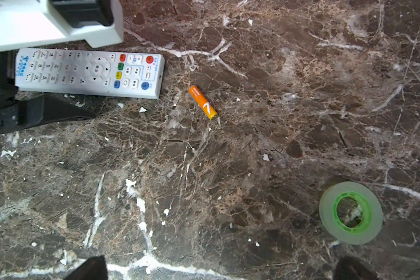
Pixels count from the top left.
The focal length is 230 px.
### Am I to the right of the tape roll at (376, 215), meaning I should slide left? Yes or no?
No

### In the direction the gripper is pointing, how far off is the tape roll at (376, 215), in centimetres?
9

